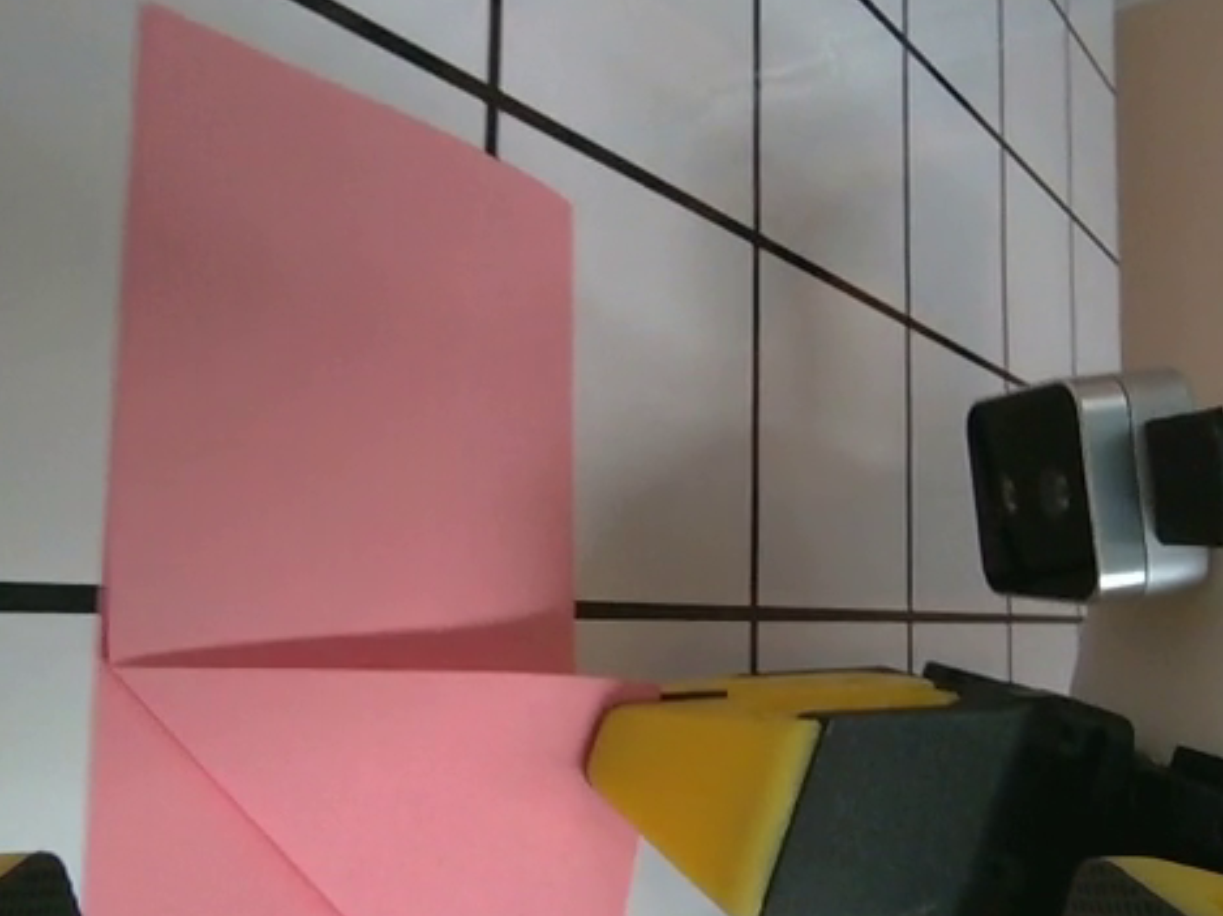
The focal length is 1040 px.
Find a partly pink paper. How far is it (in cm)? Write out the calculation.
Position in the image: (342, 463)
Edges: (337, 639), (347, 91)
Size in pixels = √((347 − 337)² + (639 − 91)²) = 548 px
Actual size ≈ 9.3 cm
Depth = focal length × actual size / size in pixels = 1040 × 9.3 / 548 = 17.6 cm
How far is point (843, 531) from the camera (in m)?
0.310
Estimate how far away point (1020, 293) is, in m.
0.445
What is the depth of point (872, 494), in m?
0.325
